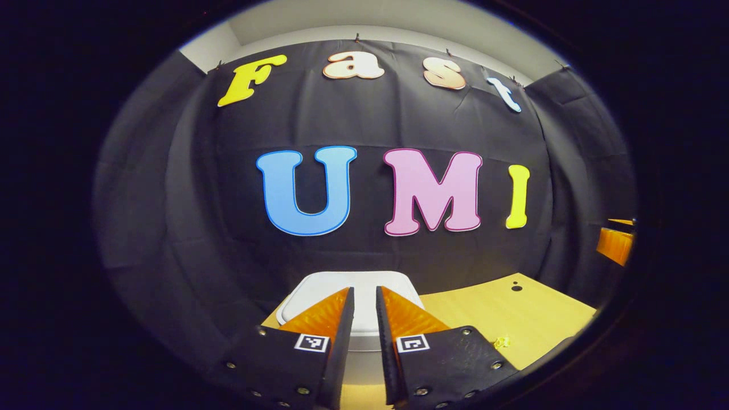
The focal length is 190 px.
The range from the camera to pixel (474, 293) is 579 mm.
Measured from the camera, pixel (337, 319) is 93 mm away.
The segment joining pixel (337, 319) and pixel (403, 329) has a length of 41 mm.
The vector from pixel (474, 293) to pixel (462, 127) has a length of 741 mm.
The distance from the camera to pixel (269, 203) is 541 mm.
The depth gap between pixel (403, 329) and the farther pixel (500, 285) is 501 mm.
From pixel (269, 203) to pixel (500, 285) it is 1006 mm.
